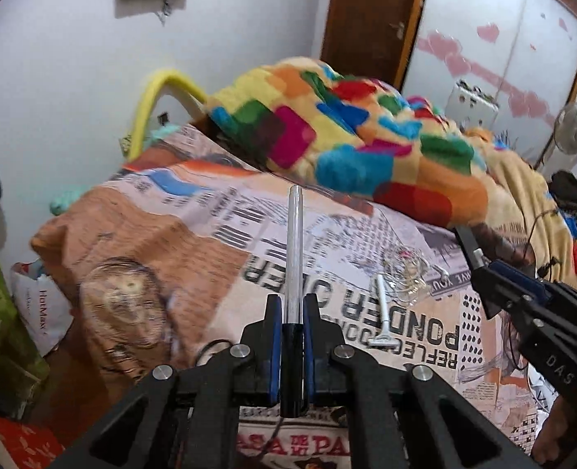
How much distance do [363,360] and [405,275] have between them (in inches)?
12.54

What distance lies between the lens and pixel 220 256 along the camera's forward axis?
1.157 ft

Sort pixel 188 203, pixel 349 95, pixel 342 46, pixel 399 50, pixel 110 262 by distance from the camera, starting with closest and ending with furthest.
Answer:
pixel 110 262 → pixel 188 203 → pixel 349 95 → pixel 399 50 → pixel 342 46

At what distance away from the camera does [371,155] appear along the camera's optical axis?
50.2cm

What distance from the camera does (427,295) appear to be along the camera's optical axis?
1.079ft

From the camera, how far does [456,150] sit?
481 millimetres

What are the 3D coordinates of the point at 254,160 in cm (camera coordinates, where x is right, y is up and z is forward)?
(-9.1, 19.9, 66.1)

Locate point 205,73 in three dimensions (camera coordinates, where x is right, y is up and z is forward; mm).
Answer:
(-489, 947, 1213)

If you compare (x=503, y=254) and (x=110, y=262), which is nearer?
(x=110, y=262)

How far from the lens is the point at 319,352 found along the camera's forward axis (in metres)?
0.080

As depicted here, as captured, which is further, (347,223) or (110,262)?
(347,223)

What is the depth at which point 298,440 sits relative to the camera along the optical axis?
24.2 centimetres

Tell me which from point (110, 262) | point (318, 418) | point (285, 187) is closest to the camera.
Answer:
point (318, 418)

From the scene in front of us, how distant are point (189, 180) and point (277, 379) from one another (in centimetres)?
45.0

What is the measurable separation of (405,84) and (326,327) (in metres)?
2.173

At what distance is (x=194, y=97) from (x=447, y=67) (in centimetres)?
182.8

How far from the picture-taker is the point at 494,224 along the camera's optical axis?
42.4 cm

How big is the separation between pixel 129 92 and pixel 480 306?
1390mm

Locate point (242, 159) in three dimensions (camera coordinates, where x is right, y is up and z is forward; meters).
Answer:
(-0.131, 0.212, 0.692)

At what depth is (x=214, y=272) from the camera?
1.093 ft

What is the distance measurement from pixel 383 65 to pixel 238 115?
228.7 cm

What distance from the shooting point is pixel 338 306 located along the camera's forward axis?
31.3cm
